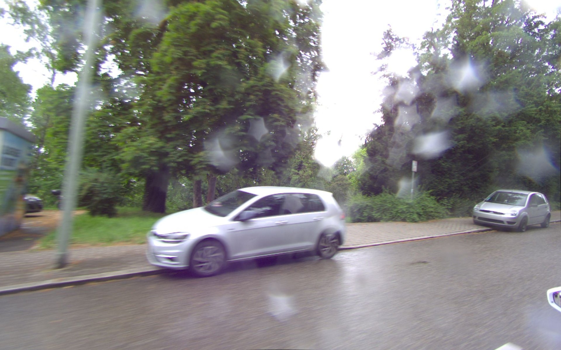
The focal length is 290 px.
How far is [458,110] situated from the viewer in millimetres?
11758

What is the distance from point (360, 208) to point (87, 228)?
11.2m

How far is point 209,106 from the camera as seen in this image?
9.46 meters

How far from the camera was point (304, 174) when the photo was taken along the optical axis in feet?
145

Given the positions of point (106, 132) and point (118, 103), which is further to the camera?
point (118, 103)

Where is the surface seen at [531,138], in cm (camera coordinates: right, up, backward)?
(1392, 206, -1609)

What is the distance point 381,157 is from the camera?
46.2ft

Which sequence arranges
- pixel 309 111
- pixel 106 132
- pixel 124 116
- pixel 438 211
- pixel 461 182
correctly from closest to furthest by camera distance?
1. pixel 309 111
2. pixel 106 132
3. pixel 124 116
4. pixel 438 211
5. pixel 461 182

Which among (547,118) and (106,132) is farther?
(547,118)

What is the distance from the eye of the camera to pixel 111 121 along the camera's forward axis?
11.5m

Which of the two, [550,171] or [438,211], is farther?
[550,171]

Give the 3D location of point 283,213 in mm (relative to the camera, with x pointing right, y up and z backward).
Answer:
(17, -688, -5648)

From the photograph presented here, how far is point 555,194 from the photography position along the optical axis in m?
20.2

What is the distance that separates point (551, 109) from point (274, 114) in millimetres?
16316

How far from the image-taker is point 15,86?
18476 millimetres

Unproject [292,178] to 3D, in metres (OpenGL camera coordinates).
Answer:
(1.44, -0.24, -43.74)

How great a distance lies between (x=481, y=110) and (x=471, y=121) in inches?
46.8

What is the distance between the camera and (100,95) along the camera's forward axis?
1227 cm

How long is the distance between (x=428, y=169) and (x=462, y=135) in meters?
2.00

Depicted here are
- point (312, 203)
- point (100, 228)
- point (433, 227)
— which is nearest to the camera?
point (312, 203)

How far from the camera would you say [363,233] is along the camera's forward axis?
899 cm

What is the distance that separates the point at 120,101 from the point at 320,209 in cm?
1182

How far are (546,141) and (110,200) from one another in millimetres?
25235
